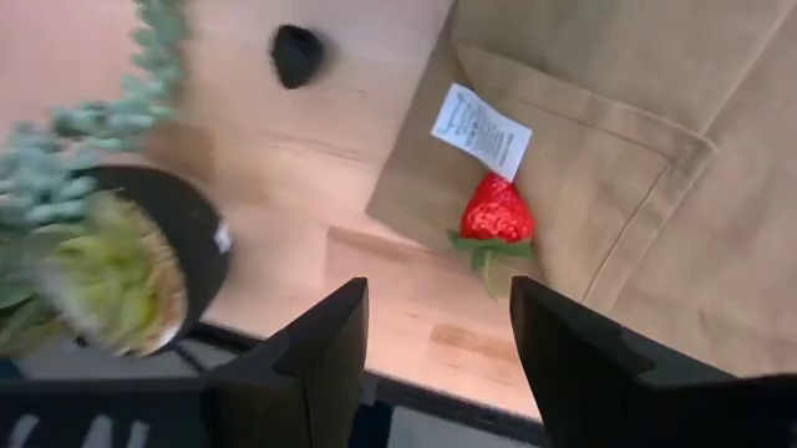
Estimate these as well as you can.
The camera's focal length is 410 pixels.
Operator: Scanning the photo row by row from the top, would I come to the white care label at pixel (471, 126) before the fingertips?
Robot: Yes.
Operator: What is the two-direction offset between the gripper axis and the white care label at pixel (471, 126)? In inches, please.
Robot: To center the white care label at pixel (471, 126) on the tool axis, the gripper moves 0.7 inches to the right and 1.3 inches up.
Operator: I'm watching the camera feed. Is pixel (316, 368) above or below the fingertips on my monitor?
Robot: In the photo, pixel (316, 368) is below the fingertips.
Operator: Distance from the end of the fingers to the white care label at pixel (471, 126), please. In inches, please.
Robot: The separation between the fingertips and the white care label at pixel (471, 126) measures 3.9 inches.
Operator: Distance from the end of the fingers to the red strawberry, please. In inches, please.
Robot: The separation between the fingertips and the red strawberry measures 3.1 inches.
